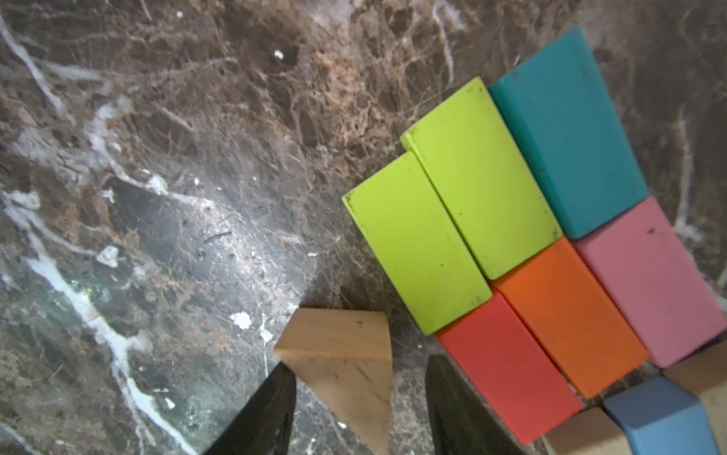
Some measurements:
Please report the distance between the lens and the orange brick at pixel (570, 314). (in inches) 3.8 in
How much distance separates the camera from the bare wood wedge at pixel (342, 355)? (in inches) 3.4 in
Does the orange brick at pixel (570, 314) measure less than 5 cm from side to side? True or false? true
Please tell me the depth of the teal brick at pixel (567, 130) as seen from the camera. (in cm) 8.6 cm
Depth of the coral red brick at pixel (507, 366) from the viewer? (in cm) 10.1 cm
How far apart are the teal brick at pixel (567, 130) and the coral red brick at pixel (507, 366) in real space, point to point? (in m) 0.084 m
